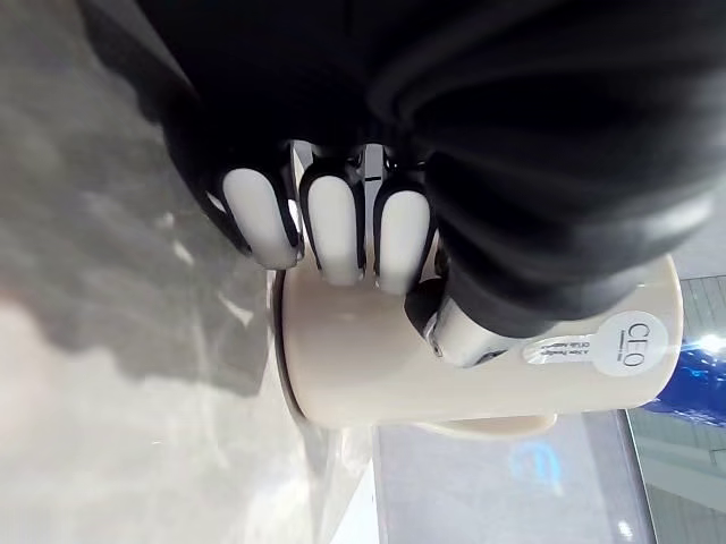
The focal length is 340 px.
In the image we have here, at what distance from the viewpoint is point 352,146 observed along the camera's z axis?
8.3 centimetres

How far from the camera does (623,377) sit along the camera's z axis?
0.409 feet

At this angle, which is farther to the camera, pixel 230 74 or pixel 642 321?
pixel 642 321

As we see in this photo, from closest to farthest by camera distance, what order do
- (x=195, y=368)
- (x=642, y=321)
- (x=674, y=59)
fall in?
(x=674, y=59) → (x=195, y=368) → (x=642, y=321)

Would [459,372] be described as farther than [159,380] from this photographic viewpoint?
Yes

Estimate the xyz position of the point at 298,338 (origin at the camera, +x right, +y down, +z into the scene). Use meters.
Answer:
(-0.027, 0.019, 0.124)

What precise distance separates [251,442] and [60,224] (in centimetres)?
8.1

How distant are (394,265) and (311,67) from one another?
53 millimetres

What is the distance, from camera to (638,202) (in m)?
0.042

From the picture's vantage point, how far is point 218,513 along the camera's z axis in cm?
8.9

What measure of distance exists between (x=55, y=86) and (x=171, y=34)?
0.066 ft

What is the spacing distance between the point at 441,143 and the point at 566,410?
0.114m

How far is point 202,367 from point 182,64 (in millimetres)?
66

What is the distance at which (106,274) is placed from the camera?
0.060 meters

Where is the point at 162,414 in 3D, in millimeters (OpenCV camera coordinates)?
(-44, 27, 71)

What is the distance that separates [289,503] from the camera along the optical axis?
137 millimetres

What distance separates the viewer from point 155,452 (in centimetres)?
6.9

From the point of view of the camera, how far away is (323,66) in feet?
0.198

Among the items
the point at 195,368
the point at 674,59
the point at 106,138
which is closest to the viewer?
the point at 674,59

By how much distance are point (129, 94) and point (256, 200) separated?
0.033 m

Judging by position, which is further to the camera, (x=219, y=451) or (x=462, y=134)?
(x=219, y=451)

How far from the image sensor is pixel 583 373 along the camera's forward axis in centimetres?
12.5

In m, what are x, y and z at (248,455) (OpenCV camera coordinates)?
(-0.039, 0.052, 0.106)
